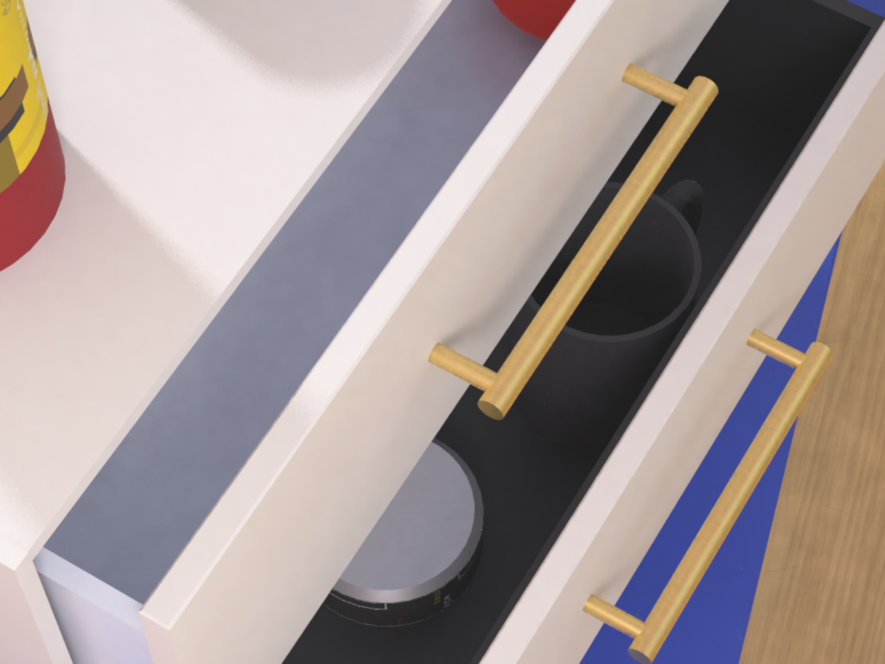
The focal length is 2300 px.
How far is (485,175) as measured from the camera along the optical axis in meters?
0.804

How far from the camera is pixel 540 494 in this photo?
3.446 feet

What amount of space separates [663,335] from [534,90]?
0.628ft

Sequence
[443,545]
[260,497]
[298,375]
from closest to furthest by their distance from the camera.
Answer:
[260,497]
[298,375]
[443,545]

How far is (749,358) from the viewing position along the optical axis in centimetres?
104.3

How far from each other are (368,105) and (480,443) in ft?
0.940

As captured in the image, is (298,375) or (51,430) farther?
(298,375)

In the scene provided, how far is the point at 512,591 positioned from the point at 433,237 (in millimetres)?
280

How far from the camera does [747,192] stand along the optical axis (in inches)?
44.53

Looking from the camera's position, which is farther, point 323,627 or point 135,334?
point 323,627

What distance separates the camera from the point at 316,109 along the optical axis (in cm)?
80.6

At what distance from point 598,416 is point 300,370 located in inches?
6.70

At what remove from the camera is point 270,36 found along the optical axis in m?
0.822

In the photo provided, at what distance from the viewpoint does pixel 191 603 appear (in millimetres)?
728

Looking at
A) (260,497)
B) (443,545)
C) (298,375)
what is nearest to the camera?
(260,497)

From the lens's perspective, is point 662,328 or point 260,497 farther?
point 662,328

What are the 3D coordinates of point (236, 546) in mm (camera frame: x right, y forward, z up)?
(-66, 742, -69)

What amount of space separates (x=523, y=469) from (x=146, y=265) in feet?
1.064

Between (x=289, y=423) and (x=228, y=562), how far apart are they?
0.050 meters

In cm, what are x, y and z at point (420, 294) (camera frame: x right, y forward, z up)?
(-0.8, 79.6, 1.3)

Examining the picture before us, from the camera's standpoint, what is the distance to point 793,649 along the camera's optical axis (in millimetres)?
1992

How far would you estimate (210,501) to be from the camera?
88.9 cm

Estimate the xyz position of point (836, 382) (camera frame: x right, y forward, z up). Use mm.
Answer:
(363, 2122, -47)
